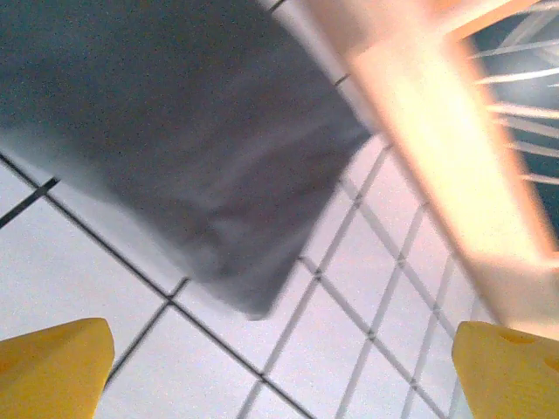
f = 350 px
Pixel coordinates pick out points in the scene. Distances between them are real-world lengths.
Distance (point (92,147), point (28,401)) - 6 in
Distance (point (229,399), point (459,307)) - 15 in
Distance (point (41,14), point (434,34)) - 13 in
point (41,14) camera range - 7 in
